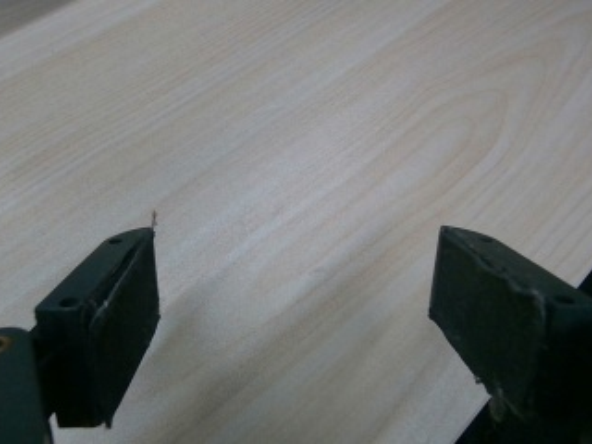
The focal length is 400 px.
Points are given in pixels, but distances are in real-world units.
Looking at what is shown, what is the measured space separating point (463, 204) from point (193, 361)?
0.10 m

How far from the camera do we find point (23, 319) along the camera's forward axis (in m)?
0.11

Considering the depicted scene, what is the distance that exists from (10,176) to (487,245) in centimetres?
14.5

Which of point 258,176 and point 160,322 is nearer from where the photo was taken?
point 160,322

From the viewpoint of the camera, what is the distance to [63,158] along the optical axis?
0.13 metres

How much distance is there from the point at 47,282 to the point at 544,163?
174 millimetres

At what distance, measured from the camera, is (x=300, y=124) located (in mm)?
150

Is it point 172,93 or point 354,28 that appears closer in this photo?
point 172,93

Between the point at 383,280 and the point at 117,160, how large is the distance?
0.323 ft

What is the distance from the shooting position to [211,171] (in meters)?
0.14

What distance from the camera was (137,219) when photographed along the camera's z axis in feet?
0.42

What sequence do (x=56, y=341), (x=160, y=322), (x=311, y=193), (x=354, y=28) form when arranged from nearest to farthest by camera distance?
(x=56, y=341) < (x=160, y=322) < (x=311, y=193) < (x=354, y=28)

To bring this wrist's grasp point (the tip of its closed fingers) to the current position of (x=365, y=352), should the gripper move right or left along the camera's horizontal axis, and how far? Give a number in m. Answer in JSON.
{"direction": "right", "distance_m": 0.019}

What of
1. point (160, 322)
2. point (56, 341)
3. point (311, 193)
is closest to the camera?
point (56, 341)

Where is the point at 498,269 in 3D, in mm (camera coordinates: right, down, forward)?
(38, 9, 78)

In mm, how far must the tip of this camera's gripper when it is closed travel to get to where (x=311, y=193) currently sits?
30

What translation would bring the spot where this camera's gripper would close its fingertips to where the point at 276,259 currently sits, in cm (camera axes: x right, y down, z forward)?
(-0.7, 0.4, 1.3)

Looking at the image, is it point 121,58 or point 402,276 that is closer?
point 402,276

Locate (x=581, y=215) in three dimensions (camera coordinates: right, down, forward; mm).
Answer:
(97, -2, 145)

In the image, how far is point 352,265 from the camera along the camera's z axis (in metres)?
0.13

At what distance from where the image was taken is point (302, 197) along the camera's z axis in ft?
0.45

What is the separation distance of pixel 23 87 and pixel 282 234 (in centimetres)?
11.5

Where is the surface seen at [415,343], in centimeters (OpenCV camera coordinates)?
(3.5, 3.5, 12.0)

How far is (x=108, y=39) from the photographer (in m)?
0.16

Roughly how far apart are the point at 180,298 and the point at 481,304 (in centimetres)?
8.0

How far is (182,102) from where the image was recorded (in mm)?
149

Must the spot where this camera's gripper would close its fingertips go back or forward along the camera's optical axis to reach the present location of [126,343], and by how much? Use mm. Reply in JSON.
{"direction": "back", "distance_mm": 40}
